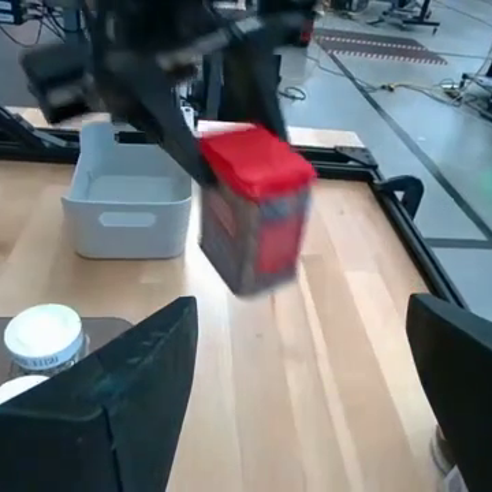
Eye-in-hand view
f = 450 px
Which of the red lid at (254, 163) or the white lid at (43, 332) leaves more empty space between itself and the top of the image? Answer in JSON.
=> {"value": "the white lid"}
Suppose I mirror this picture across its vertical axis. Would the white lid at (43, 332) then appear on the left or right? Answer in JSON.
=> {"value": "right"}
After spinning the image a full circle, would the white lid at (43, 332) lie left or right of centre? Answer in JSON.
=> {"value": "left"}
